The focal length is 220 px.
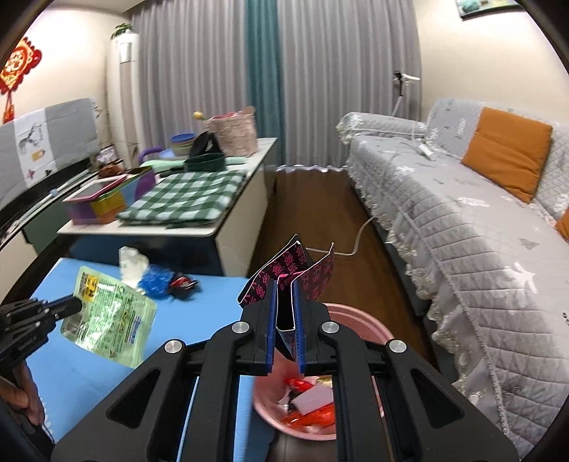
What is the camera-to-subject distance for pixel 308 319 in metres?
0.083

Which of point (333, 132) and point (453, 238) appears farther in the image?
point (333, 132)

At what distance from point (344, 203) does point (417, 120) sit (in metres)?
1.360

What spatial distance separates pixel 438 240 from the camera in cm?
46.6

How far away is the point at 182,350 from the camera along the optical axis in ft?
0.208

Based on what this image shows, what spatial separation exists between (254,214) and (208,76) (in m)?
1.864

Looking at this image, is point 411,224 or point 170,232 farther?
point 411,224

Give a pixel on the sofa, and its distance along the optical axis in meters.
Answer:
(462,213), 0.391 meters

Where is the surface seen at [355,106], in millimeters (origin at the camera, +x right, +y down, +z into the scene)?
(690, -1228, 1776)

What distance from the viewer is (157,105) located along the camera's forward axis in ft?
5.858

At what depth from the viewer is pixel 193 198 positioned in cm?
45.3

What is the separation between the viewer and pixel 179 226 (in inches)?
14.86

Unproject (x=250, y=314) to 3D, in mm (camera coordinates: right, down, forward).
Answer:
(-14, 35, 89)

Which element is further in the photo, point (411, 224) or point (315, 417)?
point (411, 224)

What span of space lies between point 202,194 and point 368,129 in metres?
1.411

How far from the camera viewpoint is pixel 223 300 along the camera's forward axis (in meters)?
0.363

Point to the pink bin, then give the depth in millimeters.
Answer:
(356, 320), 367 millimeters

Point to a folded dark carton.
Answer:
[295, 270]

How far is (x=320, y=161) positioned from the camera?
2111mm

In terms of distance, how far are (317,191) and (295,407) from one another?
1.437 metres
